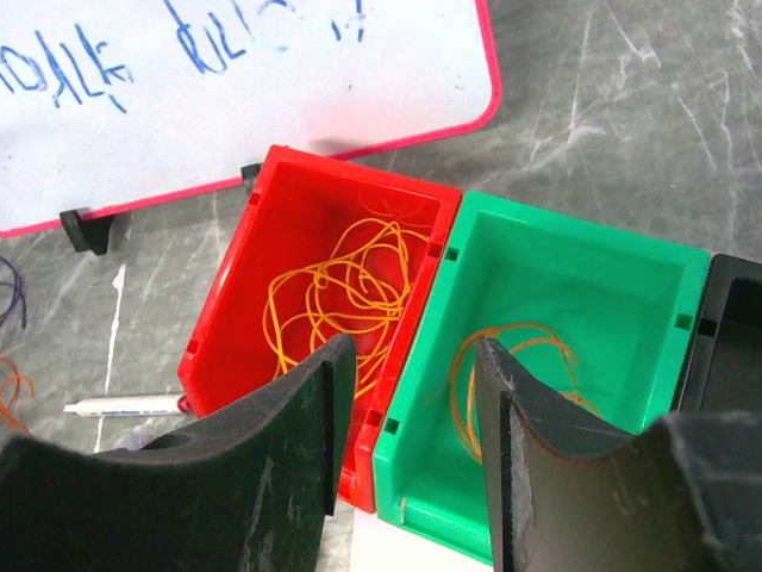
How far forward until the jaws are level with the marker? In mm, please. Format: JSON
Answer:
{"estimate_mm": 85}
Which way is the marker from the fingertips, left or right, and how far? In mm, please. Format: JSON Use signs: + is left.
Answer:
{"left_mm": 208}
